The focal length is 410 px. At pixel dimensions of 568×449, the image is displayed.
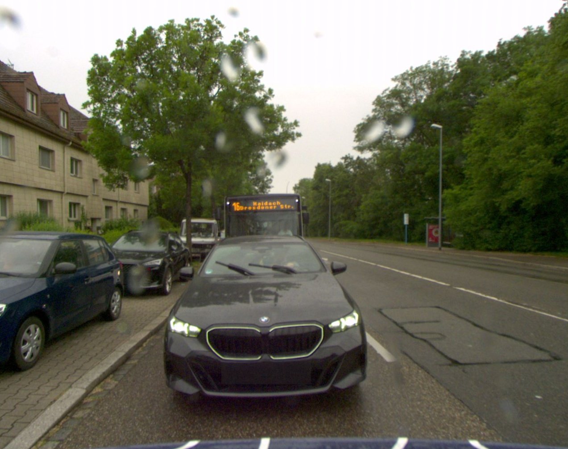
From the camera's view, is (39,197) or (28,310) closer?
(28,310)

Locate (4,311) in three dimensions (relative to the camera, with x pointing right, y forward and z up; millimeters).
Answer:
(-2822, 3940, -875)

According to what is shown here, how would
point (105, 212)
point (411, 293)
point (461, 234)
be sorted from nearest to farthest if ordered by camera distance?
point (411, 293), point (105, 212), point (461, 234)

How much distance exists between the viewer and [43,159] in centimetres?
2032

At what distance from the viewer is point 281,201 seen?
12833 millimetres

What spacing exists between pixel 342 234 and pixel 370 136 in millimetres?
26405

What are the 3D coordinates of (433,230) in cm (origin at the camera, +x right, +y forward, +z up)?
(1443, 4034, -58)

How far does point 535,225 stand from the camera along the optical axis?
85.7ft

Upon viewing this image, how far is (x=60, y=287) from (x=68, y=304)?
38cm

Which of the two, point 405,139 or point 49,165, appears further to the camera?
point 405,139

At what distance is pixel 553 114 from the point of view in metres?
23.3

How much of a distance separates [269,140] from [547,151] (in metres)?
15.9

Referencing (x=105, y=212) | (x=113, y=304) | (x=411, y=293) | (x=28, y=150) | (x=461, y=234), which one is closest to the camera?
(x=113, y=304)

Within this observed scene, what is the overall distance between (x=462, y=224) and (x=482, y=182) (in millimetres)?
5207

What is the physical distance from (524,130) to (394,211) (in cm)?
2712

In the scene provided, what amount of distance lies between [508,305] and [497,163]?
73.7 ft

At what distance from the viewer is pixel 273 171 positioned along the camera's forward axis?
4228 centimetres

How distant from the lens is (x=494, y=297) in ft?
30.9

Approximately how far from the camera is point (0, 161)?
16.4 meters

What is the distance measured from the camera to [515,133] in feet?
86.7

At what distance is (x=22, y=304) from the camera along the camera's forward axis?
418cm

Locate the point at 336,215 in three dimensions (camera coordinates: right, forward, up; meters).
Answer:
(10.06, 80.35, 1.74)

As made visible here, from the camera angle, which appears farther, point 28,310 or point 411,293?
point 411,293
